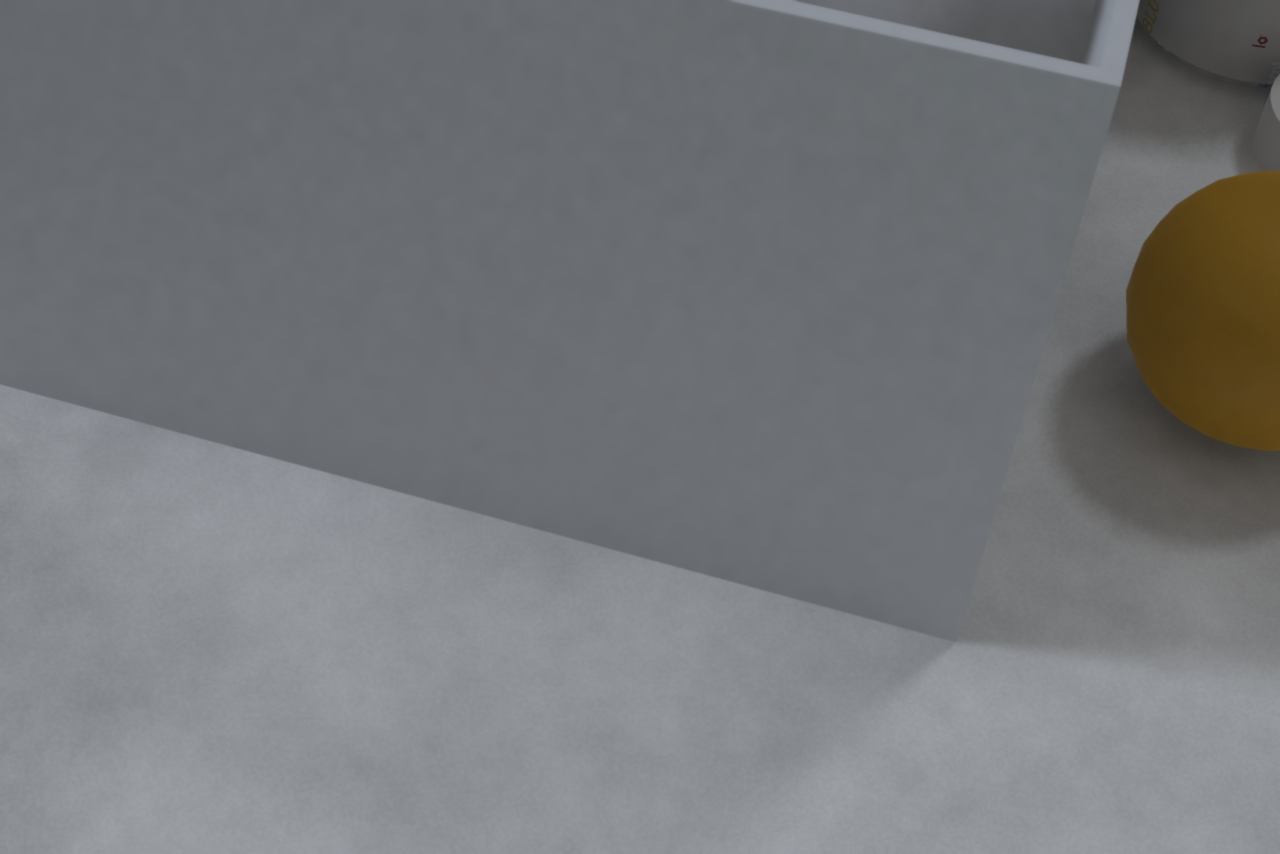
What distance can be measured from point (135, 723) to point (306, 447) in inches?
3.29

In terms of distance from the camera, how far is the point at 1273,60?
59.4cm

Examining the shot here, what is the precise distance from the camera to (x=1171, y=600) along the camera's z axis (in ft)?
1.556

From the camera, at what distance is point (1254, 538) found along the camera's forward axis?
19.23 inches

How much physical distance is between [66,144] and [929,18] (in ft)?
0.991

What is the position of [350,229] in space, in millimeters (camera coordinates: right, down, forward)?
(-63, -43, 420)

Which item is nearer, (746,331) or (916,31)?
(916,31)

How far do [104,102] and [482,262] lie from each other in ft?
0.291

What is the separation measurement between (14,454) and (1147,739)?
0.289 m

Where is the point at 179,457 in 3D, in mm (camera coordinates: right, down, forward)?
(-118, 8, 490)

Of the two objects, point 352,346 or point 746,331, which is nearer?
point 746,331

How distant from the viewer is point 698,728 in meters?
0.444

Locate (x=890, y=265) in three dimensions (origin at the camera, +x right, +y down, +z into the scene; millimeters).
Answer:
(50, -32, 381)

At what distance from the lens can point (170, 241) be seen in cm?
44.1

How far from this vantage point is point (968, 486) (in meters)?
0.422

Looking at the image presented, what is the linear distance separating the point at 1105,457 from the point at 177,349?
0.240m

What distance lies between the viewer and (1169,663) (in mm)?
462

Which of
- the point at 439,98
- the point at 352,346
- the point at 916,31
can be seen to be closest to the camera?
the point at 916,31

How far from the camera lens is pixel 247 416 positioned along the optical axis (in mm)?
482

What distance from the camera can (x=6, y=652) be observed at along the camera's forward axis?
44.9cm

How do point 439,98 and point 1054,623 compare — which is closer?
point 439,98

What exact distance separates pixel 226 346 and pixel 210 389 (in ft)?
0.063

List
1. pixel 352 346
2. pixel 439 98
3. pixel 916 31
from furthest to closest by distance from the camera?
pixel 352 346
pixel 439 98
pixel 916 31
